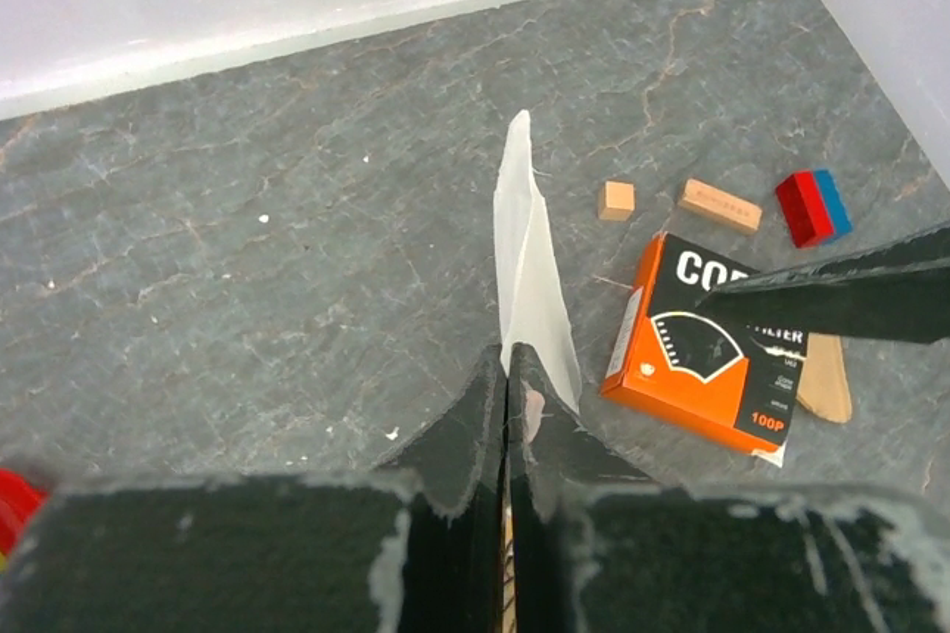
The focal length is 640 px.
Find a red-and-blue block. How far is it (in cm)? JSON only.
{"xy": [816, 217], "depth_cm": 56.8}
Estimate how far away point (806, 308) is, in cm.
14.4
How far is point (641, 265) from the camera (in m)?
0.53
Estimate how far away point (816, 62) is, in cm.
67.5
